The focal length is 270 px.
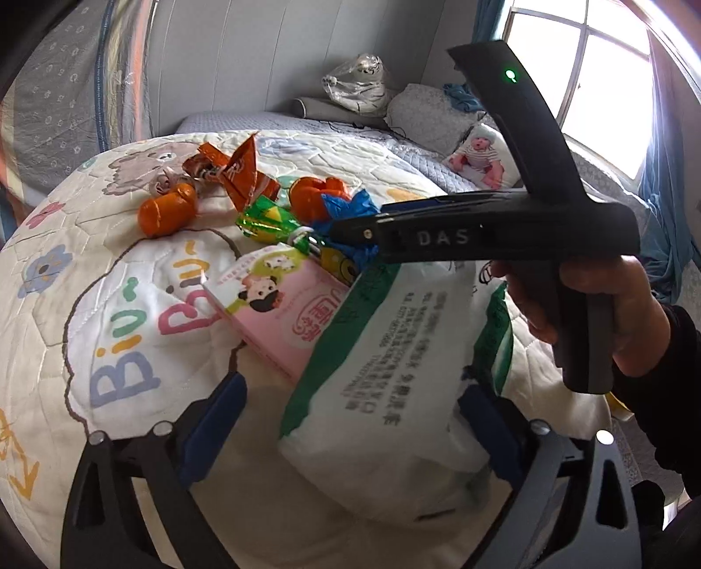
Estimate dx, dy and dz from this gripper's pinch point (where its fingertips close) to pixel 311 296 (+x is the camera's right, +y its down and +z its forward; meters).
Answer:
(-0.020, -0.035, 0.005)

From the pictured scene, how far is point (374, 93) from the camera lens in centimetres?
157.4

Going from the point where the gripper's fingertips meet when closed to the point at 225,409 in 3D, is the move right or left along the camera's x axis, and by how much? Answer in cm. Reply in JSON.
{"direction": "left", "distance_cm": 4.7}

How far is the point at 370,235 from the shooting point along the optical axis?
0.485 ft

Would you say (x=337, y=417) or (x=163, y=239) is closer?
(x=337, y=417)

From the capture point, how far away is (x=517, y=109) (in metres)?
0.07

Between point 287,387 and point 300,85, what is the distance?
2160mm

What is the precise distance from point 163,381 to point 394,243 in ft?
0.42

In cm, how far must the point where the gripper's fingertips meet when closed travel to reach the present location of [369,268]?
5.1

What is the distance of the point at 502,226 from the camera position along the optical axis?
0.08 m

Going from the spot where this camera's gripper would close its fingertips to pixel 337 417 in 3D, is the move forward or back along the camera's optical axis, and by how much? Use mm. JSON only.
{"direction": "back", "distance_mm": 49}

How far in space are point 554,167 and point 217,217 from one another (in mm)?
254

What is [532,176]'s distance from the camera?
7.9 centimetres

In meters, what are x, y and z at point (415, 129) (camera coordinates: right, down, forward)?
(0.459, -1.198, 1.600)

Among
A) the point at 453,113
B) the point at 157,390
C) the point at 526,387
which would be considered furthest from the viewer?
the point at 453,113

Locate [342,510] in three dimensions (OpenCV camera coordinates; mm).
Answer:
(-4, 87, 85)

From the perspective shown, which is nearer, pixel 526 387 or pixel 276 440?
pixel 276 440

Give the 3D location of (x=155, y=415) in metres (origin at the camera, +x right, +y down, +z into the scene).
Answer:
(-0.091, 0.055, 0.092)

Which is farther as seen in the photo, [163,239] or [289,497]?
[163,239]

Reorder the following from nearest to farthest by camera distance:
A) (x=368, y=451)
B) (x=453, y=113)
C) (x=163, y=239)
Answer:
(x=368, y=451) → (x=163, y=239) → (x=453, y=113)

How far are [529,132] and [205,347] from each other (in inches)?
7.08

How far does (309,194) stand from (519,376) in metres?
0.22

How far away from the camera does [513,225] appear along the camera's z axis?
0.266ft

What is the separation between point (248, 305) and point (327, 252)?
61 millimetres

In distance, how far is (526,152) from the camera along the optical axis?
0.247 ft

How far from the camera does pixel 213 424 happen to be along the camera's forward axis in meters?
0.08

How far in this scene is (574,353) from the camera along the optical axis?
0.12m
